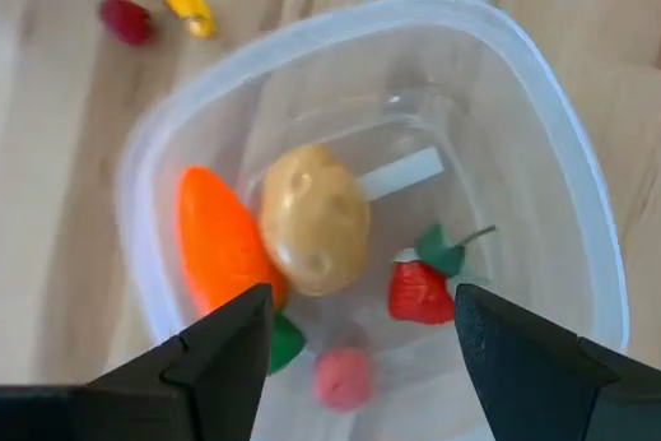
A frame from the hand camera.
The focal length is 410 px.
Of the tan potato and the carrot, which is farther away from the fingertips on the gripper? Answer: The carrot
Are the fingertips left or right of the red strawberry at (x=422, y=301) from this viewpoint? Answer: Left
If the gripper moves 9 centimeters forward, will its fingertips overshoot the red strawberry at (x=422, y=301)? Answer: Yes
